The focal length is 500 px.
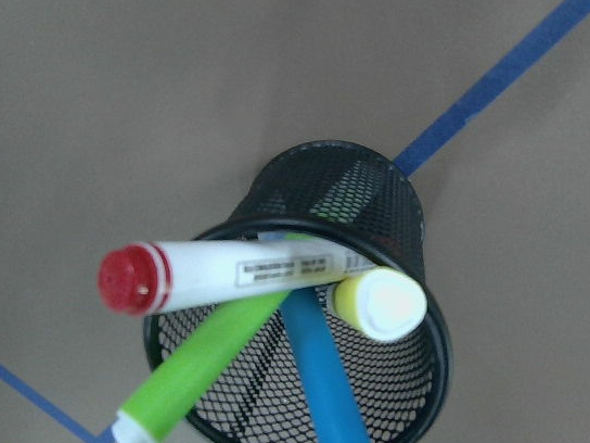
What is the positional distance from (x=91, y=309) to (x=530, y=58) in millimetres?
244

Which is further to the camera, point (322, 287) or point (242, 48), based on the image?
point (242, 48)

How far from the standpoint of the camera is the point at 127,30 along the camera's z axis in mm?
212

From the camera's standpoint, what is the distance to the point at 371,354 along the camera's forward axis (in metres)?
0.18

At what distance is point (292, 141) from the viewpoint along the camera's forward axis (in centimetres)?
21.6

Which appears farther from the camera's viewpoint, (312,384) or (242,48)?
(242,48)

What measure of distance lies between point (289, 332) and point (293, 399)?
1.39 inches

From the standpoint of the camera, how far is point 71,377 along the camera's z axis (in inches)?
11.76

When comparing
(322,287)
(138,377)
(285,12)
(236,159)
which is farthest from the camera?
(138,377)

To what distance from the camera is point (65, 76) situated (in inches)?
8.87

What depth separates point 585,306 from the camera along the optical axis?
219 millimetres

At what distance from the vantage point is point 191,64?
0.695ft

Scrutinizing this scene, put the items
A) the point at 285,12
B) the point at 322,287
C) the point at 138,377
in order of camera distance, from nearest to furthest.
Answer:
the point at 322,287 < the point at 285,12 < the point at 138,377

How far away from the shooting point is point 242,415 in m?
0.17

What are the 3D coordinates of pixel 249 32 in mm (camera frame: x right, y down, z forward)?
(-18, -76, 202)

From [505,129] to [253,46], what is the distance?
0.11 metres

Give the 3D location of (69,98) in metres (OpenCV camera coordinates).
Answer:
(-0.102, -0.056, 0.229)

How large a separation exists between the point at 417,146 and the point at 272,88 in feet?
0.21

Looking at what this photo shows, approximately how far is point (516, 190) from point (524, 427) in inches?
5.00

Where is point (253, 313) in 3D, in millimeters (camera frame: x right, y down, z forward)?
(-11, 25, 135)

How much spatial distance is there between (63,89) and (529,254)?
22.0 centimetres

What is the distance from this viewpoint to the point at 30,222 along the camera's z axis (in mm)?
260

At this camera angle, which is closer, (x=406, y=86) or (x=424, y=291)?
(x=424, y=291)
